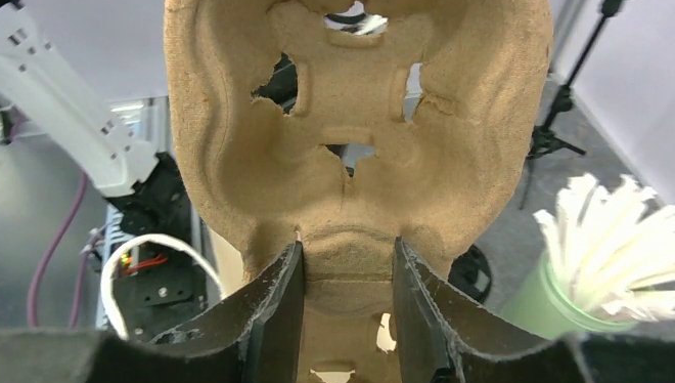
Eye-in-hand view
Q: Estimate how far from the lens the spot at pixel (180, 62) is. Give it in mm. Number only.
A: 123
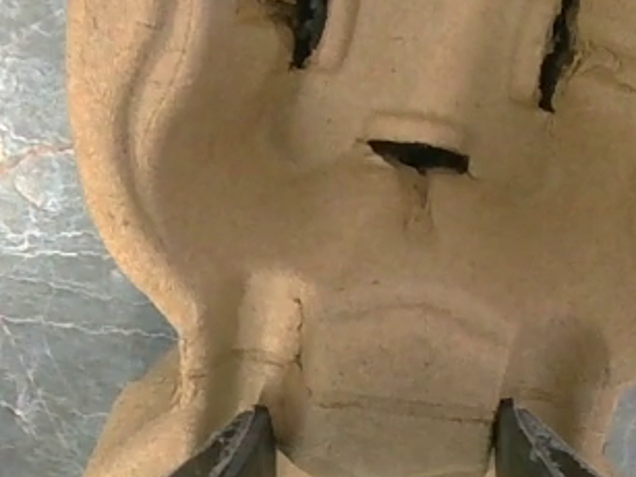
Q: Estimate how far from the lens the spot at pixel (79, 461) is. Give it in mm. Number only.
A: 234
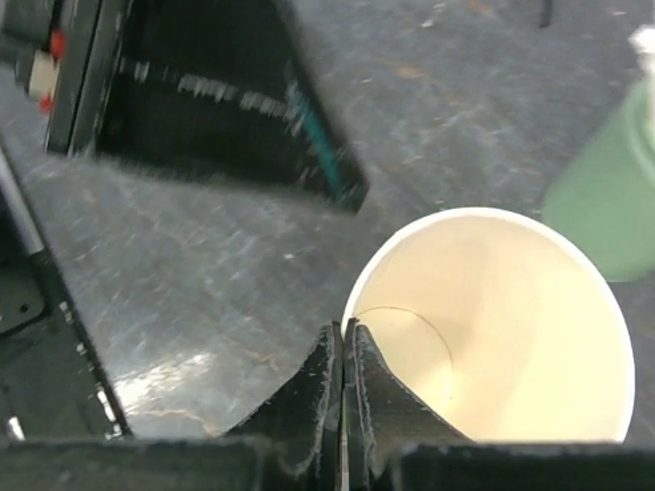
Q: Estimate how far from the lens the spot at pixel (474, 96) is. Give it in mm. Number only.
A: 511
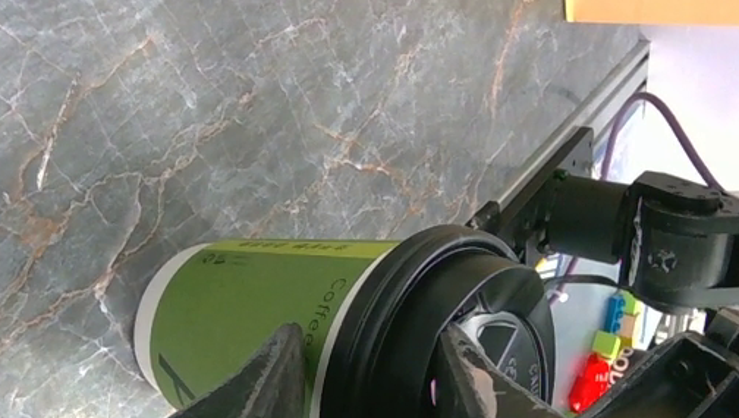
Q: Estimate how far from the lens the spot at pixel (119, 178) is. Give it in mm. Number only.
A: 200
